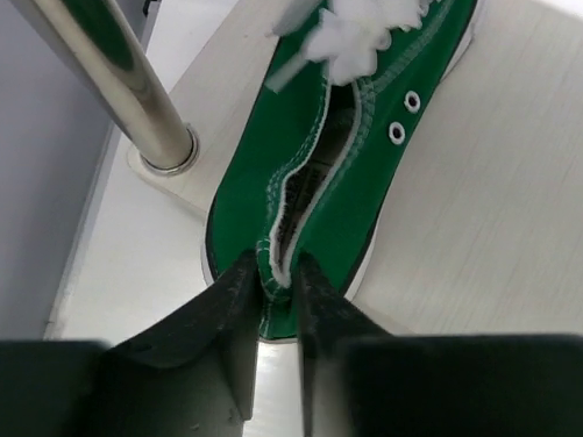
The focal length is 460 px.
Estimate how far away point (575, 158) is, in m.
0.224
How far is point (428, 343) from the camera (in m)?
0.034
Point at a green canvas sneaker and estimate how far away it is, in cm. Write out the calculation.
Position in the image: (386, 12)
Endpoints: (266, 80), (405, 144)
Apparent size = √((405 − 266)² + (144 − 80)²) = 153 px
Physical size ≈ 5.8 cm
Depth = focal length × physical size ÷ apparent size = 460 × 5.8 ÷ 153 = 17.4 cm
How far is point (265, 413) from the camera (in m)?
0.254
